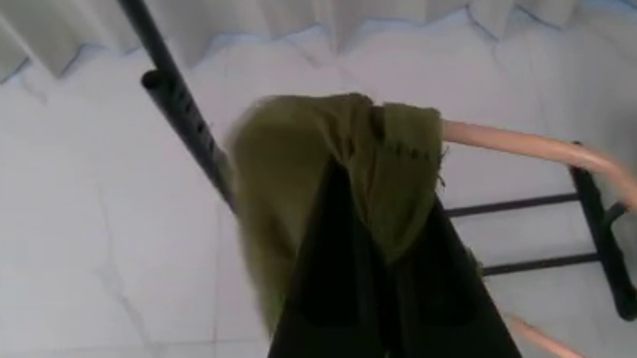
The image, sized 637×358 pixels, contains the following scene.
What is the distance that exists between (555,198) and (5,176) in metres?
1.37

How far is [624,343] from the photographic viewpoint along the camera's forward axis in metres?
1.10

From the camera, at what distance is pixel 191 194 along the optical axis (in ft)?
4.39

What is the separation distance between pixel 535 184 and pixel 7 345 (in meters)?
1.27

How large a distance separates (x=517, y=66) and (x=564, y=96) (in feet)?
0.46

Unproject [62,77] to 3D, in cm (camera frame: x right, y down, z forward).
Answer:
(-72.3, -28.7, 152.2)

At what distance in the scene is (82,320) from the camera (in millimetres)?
1230

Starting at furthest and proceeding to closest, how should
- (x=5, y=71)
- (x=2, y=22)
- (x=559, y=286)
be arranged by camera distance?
1. (x=5, y=71)
2. (x=2, y=22)
3. (x=559, y=286)

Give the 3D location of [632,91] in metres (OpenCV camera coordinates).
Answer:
(0.789, -0.220, 1.341)

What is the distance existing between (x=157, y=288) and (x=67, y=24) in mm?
775

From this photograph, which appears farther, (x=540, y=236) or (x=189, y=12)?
(x=189, y=12)

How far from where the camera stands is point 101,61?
153.3 centimetres

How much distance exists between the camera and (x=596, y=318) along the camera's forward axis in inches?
44.38

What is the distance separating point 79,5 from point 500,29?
1086mm

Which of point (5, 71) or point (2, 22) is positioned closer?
point (2, 22)

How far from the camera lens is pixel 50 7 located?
139.4cm

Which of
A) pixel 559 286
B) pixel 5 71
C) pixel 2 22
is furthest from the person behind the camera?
pixel 5 71

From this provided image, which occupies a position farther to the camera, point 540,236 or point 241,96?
point 241,96

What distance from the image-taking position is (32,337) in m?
1.22

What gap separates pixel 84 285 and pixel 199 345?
12.64 inches

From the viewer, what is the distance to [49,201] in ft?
4.47

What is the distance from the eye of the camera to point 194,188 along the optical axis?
1.34 metres

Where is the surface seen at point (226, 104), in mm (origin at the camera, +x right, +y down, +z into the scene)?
(-242, -198, 1436)
